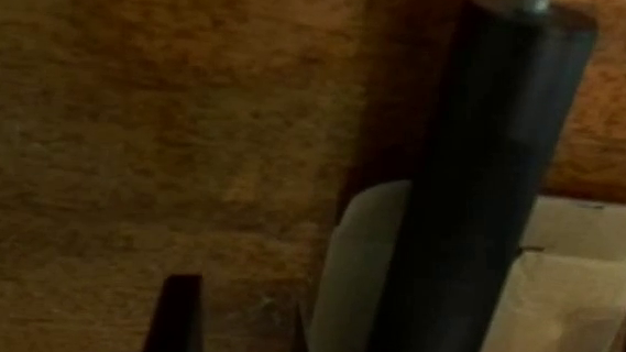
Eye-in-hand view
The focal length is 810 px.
What is the depth value of the point located at [531, 339]?
8.7 inches
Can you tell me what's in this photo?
A thick black cylinder stands out at a slant against a brown wood-grained surface, with pale, flat-looking items behind it and dark shapes along the bottom edge.
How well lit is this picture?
Dim and rather dark
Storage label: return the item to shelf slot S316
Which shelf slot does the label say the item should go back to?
The item should go back to shelf slot S316.
Work out how far the black rod located at [470, 228] is from the camera's viewpoint.
6.5 inches
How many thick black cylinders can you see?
There is one thick black cylinder.
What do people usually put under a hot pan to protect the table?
A trivet
Tell me how far into the scene pixel [373, 11] sits, measured from the camera.
6.9 inches
